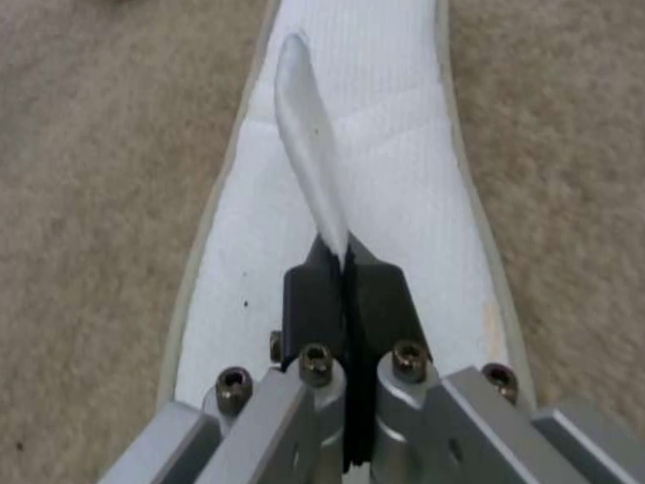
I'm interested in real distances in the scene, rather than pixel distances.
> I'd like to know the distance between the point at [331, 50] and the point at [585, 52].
approx 11.0cm
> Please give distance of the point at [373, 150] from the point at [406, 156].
They're about 1.5cm apart.
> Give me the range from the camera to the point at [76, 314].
I'd estimate 13.8cm.
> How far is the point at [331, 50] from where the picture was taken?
I'd estimate 20.4cm.
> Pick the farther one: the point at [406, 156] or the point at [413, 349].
It would be the point at [406, 156].
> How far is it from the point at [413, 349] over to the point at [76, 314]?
It's about 11.7cm.
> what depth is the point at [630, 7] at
The depth is 18.2cm.
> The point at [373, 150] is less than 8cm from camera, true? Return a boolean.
False
